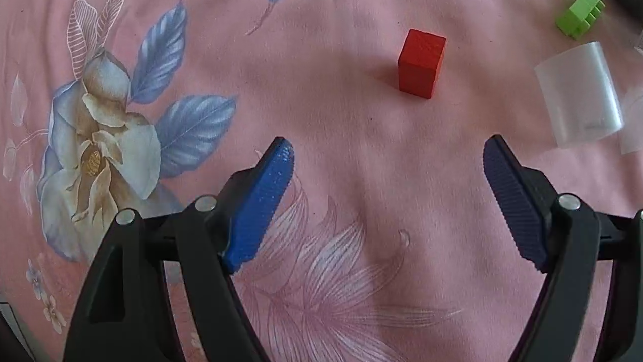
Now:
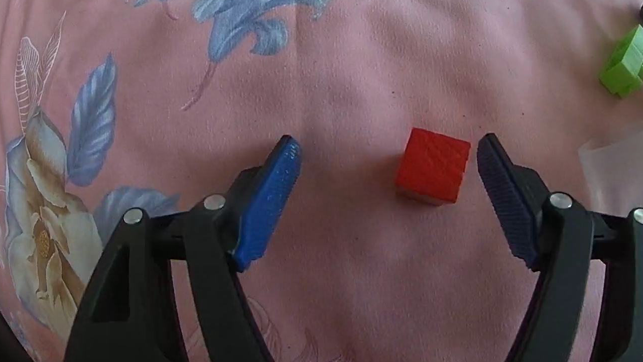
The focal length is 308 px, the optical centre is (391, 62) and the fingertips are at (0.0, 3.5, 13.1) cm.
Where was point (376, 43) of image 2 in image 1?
out of view
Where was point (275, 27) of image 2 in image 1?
out of view
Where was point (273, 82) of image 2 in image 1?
[316, 13]
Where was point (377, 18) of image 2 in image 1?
out of view
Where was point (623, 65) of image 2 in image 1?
[571, 11]
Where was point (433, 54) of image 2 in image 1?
out of view
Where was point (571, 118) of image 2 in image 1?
[531, 48]
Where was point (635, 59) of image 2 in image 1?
[583, 8]
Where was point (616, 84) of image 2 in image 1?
[568, 27]
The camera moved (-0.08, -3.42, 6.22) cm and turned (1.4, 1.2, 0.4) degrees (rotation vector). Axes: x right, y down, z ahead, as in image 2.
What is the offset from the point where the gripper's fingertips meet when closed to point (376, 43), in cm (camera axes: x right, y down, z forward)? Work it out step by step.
In image 1: out of view, so can't triangulate
Depth by eye: about 14.1 cm
Right of the camera = (x - centre x) * depth / focal length = (376 - 391) * 14.1 / 308 = -0.7 cm
Down from the camera = (y - centre y) * depth / focal length = (43 - 62) * 14.1 / 308 = -0.9 cm
Offset = (right, down, depth) - fingertips = (-0.7, -0.9, 14.1) - (0.0, 3.5, 13.1) = (-0.7, -4.4, 1.0) cm
Would closing now pinch that exact spot? no
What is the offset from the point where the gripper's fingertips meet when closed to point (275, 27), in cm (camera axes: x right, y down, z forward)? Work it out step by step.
In image 1: out of view, so can't triangulate
Depth by eye: about 13.7 cm
Right of the camera: about -5.4 cm
Down from the camera: about -1.6 cm
Offset = (right, down, depth) - fingertips = (-5.4, -1.6, 13.7) - (0.0, 3.5, 13.1) = (-5.4, -5.1, 0.6) cm
Would closing now pinch that exact spot? no
